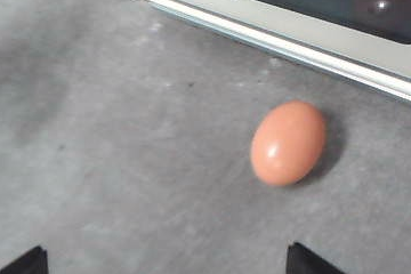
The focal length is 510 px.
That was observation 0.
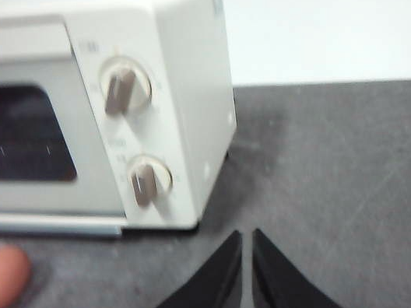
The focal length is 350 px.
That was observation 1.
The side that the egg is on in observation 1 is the left.
